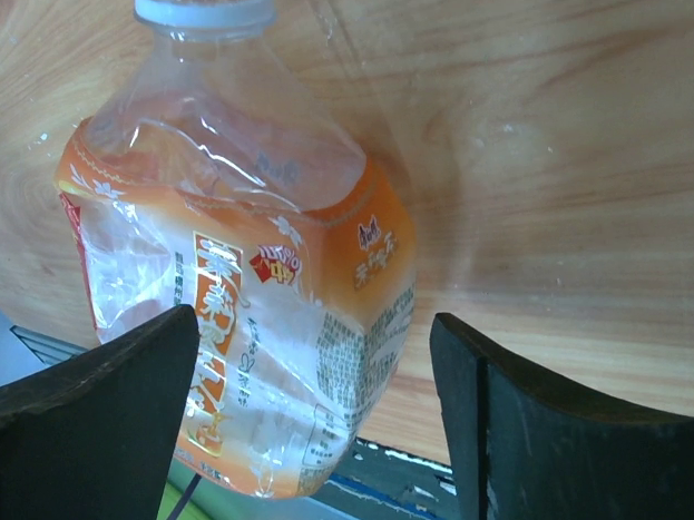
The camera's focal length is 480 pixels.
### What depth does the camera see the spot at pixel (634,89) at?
9.6 cm

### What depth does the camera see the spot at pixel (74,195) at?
13.6 cm

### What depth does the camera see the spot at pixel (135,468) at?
10.1 cm

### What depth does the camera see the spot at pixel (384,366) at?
14.3 cm

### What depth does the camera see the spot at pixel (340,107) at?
13.4 cm

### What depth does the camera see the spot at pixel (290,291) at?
11.7 cm

